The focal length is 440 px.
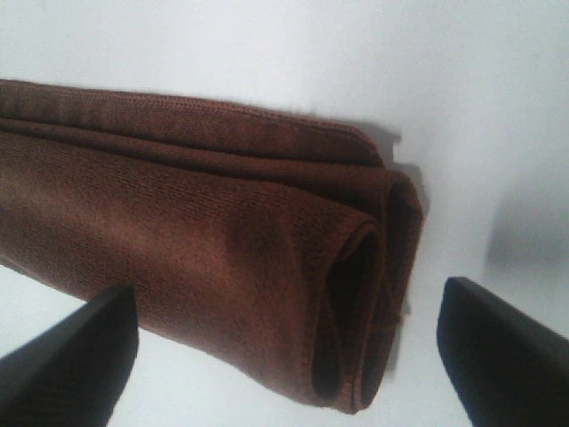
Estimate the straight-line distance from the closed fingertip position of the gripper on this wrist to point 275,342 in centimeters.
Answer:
1.6

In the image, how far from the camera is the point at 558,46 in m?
0.129

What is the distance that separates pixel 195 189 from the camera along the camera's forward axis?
152mm

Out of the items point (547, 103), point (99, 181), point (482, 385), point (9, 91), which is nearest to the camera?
point (482, 385)

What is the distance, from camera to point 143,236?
6.14 inches

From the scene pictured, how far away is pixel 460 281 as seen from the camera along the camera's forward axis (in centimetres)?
11.4

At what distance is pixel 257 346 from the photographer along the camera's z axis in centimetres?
13.6

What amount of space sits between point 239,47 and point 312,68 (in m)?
0.033

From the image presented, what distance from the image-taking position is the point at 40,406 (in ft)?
0.247

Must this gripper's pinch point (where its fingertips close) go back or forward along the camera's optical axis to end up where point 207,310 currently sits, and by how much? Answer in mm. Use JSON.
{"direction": "forward", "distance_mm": 26}

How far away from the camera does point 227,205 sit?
0.470 feet

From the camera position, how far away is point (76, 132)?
210 millimetres

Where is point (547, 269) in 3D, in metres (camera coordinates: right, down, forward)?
(0.081, 0.022, 0.139)

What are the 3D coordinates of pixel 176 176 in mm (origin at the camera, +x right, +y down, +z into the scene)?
(-39, -8, 160)

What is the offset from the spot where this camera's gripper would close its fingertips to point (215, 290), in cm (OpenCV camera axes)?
(-2.2, -0.2, 2.3)

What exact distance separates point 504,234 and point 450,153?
31mm

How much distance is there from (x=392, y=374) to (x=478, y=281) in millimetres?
50

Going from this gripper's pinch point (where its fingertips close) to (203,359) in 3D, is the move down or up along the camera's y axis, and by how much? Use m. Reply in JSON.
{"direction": "down", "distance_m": 0.046}

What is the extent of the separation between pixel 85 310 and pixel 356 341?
0.080 metres

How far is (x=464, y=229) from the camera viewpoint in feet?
0.489

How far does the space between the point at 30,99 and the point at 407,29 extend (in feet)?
0.617

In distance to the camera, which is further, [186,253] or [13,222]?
[13,222]

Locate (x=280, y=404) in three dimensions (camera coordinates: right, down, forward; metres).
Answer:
(-0.002, 0.090, 0.196)

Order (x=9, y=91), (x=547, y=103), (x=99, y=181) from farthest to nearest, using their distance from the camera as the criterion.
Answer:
(x=9, y=91) > (x=99, y=181) > (x=547, y=103)

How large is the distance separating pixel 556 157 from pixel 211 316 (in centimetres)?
11.7

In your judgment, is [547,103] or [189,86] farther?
[189,86]

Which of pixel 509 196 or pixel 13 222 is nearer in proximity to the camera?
pixel 509 196
